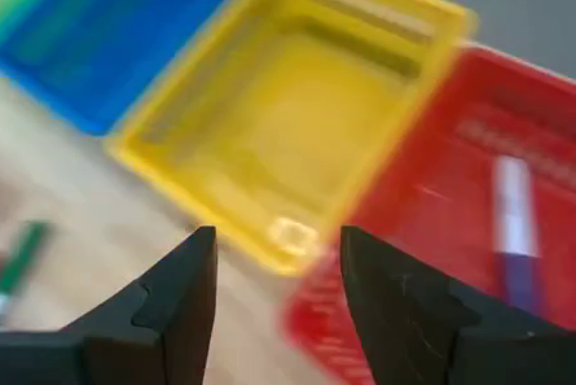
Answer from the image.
1. Give me the fingertip distance to the red bin seen at column 574, row 192.
~18.1 cm
